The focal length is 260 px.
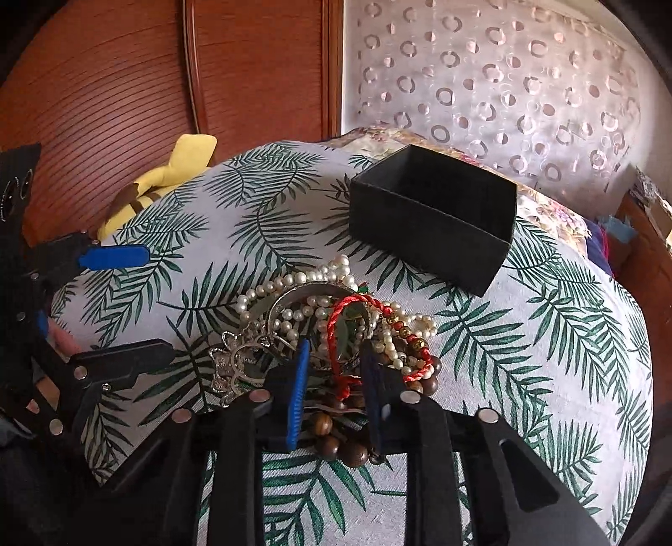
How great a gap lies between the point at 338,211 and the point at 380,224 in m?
0.074

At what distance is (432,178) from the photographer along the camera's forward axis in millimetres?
252

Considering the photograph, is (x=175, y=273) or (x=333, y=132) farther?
(x=333, y=132)

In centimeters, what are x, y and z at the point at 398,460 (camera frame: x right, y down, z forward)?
(3.4, 9.4, 11.1)

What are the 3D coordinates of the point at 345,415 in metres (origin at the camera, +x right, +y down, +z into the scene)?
(0.005, 0.069, 0.123)

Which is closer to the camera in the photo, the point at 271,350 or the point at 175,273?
the point at 271,350

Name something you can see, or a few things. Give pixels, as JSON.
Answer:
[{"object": "red cord bracelet", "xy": [351, 319]}]

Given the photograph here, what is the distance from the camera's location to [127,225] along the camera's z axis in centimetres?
26.0

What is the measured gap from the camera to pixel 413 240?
0.185 metres

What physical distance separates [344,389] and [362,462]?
1.53 inches

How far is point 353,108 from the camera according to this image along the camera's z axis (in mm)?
1902

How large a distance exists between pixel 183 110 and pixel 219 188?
0.645 metres

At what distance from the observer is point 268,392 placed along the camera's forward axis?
78mm

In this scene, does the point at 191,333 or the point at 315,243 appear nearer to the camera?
the point at 191,333

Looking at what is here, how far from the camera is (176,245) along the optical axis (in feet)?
0.748

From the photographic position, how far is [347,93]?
71.64 inches

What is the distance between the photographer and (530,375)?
134 millimetres

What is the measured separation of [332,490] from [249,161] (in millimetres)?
415
